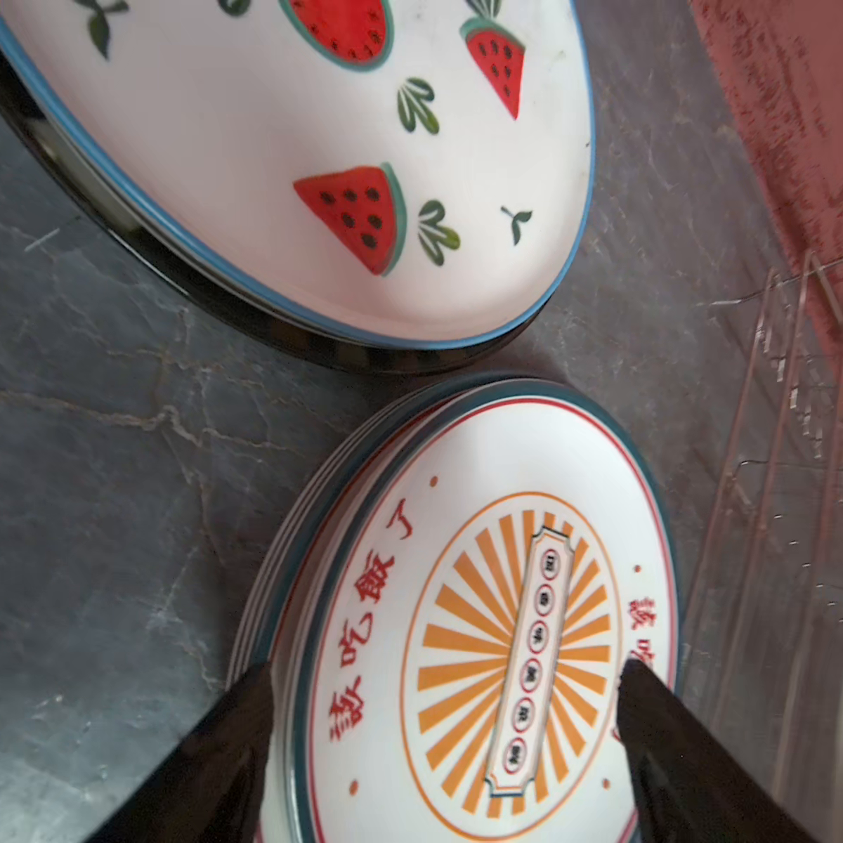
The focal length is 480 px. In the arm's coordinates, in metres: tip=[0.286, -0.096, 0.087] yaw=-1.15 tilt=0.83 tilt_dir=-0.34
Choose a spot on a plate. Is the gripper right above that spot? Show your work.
Plate: at (374, 188)
Spot straight below the gripper: (343, 632)
Error right in the picture ≈ 0.010 m
Error up in the picture ≈ 0.124 m
Picture right, in the arm's axes = (cos(yaw), sin(yaw)) = (cos(-1.15), sin(-1.15)) = (0.408, -0.913)
Picture up, in the arm's axes = (-sin(yaw), cos(yaw)) = (0.913, 0.408)
Move = error right · picture right + error up · picture up = 0.010 · (0.408, -0.913) + 0.124 · (0.913, 0.408) = (0.117, 0.041) m
Goal = tip + move = (0.286, -0.096) + (0.117, 0.041) = (0.403, -0.055) m
Distance to move = √(0.117² + 0.041²) = 0.124 m
Lined up (within 0.02 m)? 0.124 ≥ 0.02, so no
